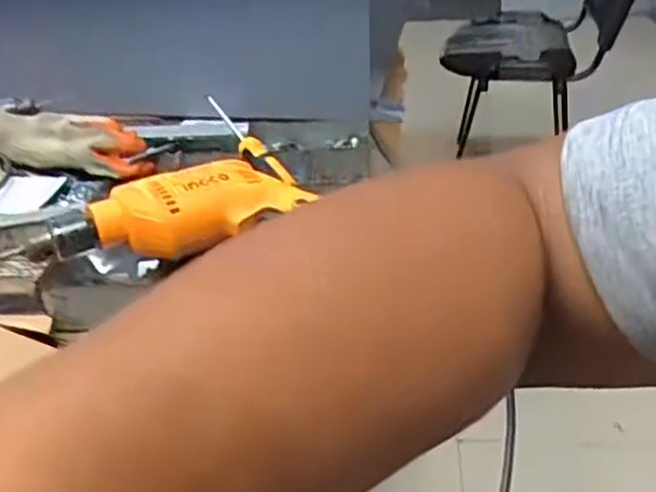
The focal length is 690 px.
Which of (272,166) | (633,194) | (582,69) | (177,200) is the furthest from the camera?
(582,69)

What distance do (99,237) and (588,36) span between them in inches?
60.74

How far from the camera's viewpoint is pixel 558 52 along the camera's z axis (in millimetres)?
1905

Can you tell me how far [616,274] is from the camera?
225mm

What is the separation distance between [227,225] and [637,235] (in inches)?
17.48

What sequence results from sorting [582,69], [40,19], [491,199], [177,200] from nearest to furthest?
1. [491,199]
2. [177,200]
3. [40,19]
4. [582,69]

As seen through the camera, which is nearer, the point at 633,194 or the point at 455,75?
the point at 633,194

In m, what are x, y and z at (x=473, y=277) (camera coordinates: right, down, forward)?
(0.048, 0.011, 0.230)

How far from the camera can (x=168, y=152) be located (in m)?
0.878

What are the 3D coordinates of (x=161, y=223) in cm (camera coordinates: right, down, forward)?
(-14.6, -2.0, 60.0)

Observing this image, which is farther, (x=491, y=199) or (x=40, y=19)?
(x=40, y=19)

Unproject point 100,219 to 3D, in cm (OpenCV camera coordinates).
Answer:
(-20.2, -2.3, 60.5)

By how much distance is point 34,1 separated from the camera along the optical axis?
109.2 cm

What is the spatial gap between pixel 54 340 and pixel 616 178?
1.721 feet

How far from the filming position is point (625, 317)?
0.228 metres

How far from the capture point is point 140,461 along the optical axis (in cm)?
13.1

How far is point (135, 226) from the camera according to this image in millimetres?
605

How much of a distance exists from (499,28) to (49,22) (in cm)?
137.1

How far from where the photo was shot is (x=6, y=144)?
83.3cm

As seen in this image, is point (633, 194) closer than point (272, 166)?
Yes

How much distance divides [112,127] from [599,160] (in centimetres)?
68.1

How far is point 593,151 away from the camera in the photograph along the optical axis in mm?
240

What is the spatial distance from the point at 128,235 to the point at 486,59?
5.163 ft
